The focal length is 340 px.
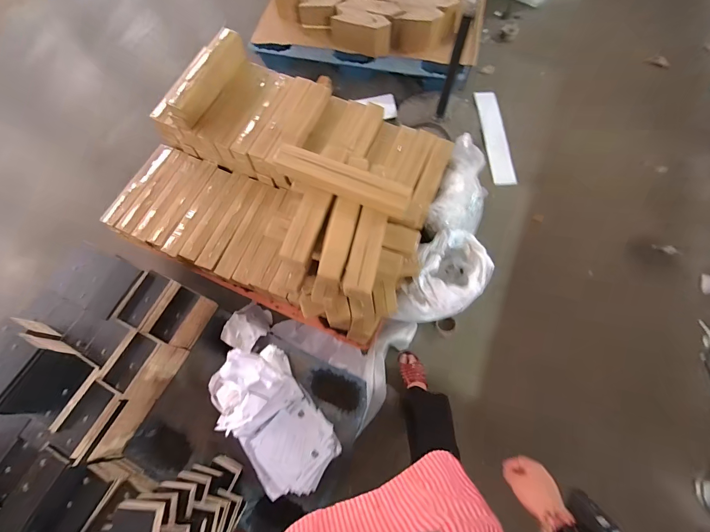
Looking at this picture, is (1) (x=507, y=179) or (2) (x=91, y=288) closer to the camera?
(2) (x=91, y=288)

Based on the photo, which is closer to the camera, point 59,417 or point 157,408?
point 59,417

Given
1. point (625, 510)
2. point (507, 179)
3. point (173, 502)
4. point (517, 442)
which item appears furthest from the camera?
point (507, 179)

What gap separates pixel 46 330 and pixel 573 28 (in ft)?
8.494

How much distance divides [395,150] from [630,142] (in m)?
0.897

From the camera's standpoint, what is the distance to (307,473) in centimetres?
107.9

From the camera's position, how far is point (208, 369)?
4.197ft

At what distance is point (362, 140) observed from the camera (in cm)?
139.1

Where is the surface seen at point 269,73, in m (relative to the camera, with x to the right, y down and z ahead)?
(-0.352, -0.793, 1.407)

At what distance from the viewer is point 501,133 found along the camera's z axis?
172.4 cm

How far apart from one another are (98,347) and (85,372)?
8.8 centimetres

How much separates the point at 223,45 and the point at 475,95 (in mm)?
1290

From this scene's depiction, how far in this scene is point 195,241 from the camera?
4.391 ft

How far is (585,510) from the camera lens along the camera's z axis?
0.481m

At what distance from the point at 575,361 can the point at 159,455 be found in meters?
1.538

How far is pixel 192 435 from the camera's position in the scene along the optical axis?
1.192 m

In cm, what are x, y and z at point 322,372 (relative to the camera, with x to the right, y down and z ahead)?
(-11.9, 38.9, 124.6)

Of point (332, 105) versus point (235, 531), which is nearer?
point (235, 531)

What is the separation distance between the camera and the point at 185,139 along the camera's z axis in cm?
143.2

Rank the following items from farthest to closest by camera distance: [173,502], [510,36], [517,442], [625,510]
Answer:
1. [510,36]
2. [517,442]
3. [625,510]
4. [173,502]

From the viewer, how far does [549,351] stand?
1.357 m

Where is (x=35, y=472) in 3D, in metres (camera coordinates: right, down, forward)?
(-0.898, 0.581, 0.959)

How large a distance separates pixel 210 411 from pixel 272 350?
0.360 meters
